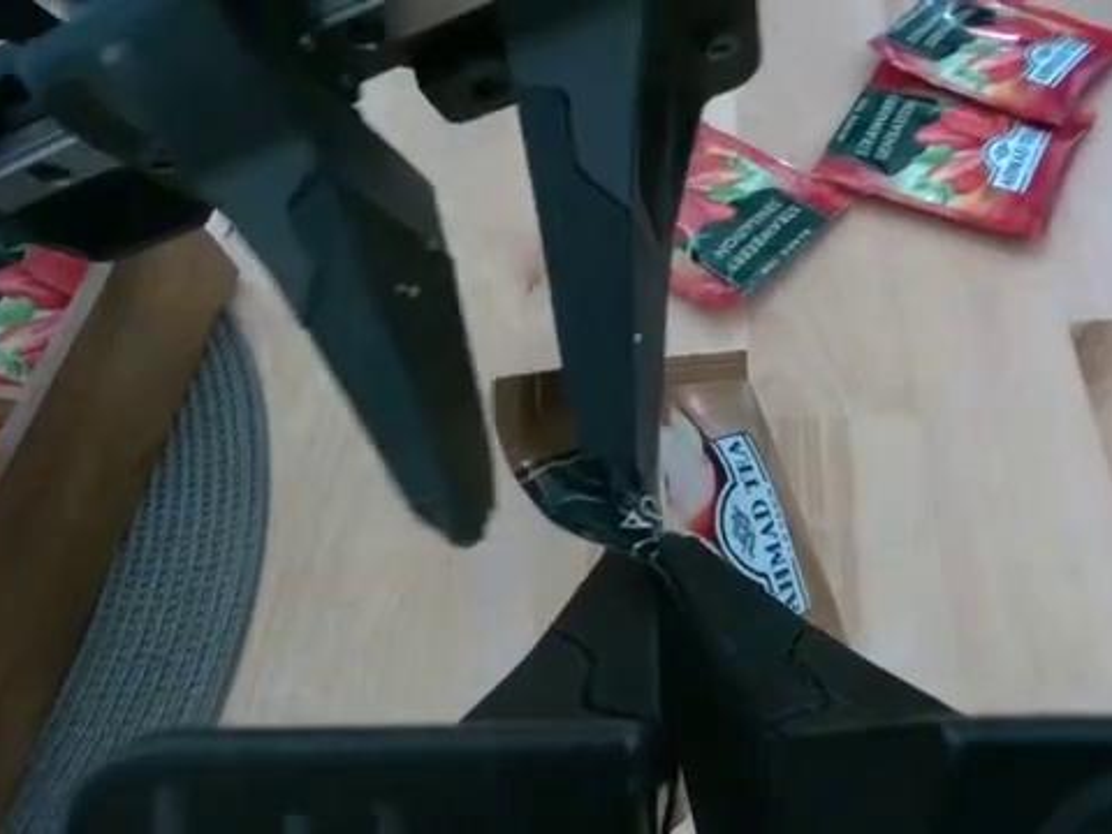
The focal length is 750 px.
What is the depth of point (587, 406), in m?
0.093
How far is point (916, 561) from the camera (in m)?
0.196
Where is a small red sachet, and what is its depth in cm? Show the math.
Location: (927, 151)
Edge pixels: (843, 121), (1059, 183)
Apparent size = √((1059 − 843)² + (183 − 121)²) = 225 px
Physical size ≈ 7.3 cm
Distance from the camera = focal length × physical size / apparent size = 750 × 7.3 / 225 = 24.3 cm
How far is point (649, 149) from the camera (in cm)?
10.1
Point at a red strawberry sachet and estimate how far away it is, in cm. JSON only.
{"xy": [758, 211], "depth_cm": 25.7}
